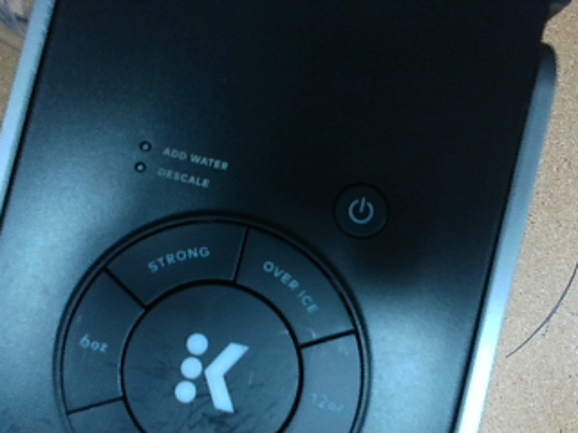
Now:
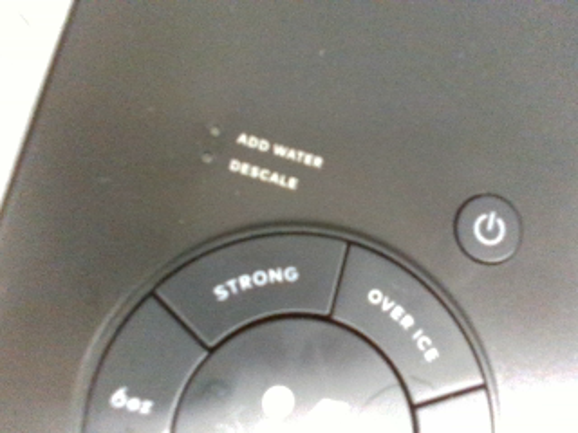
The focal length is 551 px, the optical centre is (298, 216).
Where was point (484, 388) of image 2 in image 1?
[355, 333]
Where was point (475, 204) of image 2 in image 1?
[350, 192]
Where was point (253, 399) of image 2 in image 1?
[179, 342]
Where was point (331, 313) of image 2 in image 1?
[235, 279]
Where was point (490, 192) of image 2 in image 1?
[361, 181]
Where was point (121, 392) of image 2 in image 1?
[86, 337]
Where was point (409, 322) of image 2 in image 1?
[295, 284]
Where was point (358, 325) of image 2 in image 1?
[256, 288]
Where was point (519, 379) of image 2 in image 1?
[384, 326]
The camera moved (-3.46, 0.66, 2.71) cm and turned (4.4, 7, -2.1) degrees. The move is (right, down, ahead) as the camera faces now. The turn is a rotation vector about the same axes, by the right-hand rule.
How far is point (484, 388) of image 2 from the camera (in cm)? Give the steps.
In image 1: (355, 333)
Lens distortion: small
Without the rotation = (355, 333) rotated by (-4.4, -7, 2.1) degrees = (283, 378)
Parallax in x = 283 - 484 = -201 px
Pixels from centre = 283 - 298 = -15 px
Depth = (focal length * move right - pixels from centre * move ahead) / parallax = (551 * (-3.46) - (-15) * 2.71) / (-201) = (-1906.46 - (-40.65)) / (-201) = -1865.81 / (-201) = 9.3 cm
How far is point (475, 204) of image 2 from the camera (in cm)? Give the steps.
In image 1: (350, 192)
Lens distortion: small
Without the rotation = (350, 192) rotated by (-4.4, -7, 2.1) degrees = (283, 235)
Parallax in x = 283 - 475 = -192 px
Pixels from centre = 283 - 298 = -15 px
Depth = (focal length * move right - pixels from centre * move ahead) / parallax = (551 * (-3.46) - (-15) * 2.71) / (-192) = (-1906.46 - (-40.65)) / (-192) = -1865.81 / (-192) = 9.7 cm
